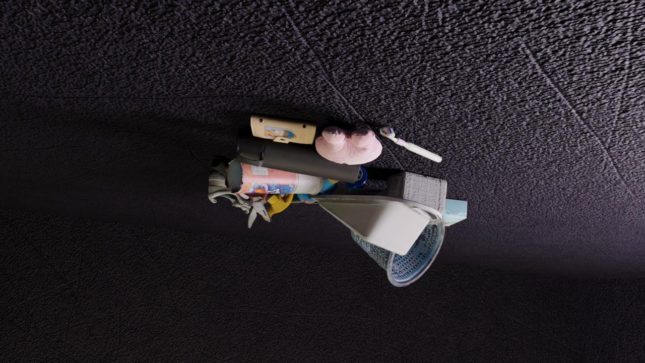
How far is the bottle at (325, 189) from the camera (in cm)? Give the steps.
Edges: (301, 201), (337, 180)
True size across the line of sight ≈ 10.1 cm
Apparent size = √((337 - 301)² + (201 - 180)²) = 42 px
Focal length ≈ 460 px
Distance = focal length · true size / apparent size = 460 · 10.1 / 42 = 110.6 cm
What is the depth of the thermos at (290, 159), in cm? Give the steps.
Edges: (236, 145), (360, 171)
True size across the line of sight ≈ 24.8 cm
Apparent size = √((360 - 236)² + (171 - 145)²) = 127 px
Distance = focal length · true size / apparent size = 460 · 24.8 / 127 = 89.8 cm
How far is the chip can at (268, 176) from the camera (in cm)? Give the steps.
Edges: (227, 173), (320, 191)
True size across the line of sight ≈ 20.2 cm
Apparent size = √((320 - 227)² + (191 - 173)²) = 95 px
Distance = focal length · true size / apparent size = 460 · 20.2 / 95 = 97.8 cm
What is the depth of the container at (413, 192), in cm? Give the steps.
Edges: (388, 178), (445, 198)
True size across the line of sight ≈ 14.2 cm
Apparent size = √((445 - 388)² + (198 - 178)²) = 60 px
Distance = focal length · true size / apparent size = 460 · 14.2 / 60 = 108.9 cm
